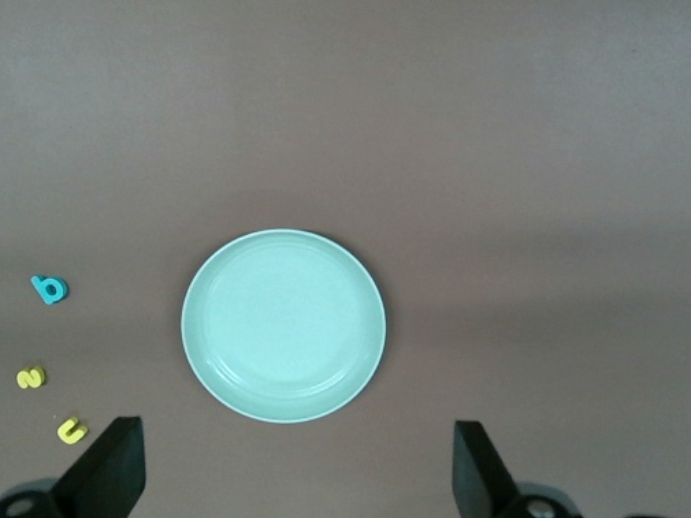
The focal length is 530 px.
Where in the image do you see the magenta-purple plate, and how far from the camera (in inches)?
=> not in view
What's the z-distance of pixel x=620, y=18 from the camera? (in inches) Just the number.
=> 18.8
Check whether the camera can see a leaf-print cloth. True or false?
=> false
Where in the image do you see the green plate, and how far from the camera (in inches)?
=> x=283, y=327, 21.2 in
